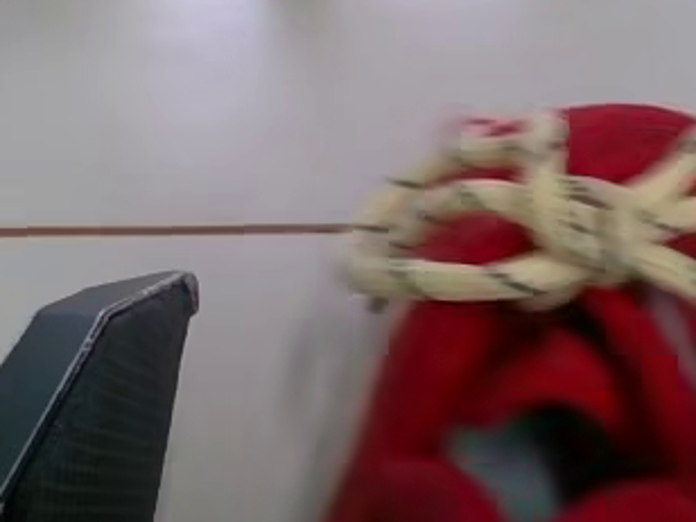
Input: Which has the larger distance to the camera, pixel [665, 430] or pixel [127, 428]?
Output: Pixel [665, 430] is further away.
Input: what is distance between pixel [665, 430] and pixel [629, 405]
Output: Looks like 6 mm.
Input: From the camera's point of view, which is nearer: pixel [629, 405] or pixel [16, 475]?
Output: Looks like pixel [16, 475].
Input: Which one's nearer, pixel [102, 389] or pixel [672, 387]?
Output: It's pixel [102, 389].
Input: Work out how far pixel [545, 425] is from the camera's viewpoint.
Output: It's 122 mm away.
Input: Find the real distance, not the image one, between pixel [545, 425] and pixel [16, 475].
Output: It's about 79 mm.
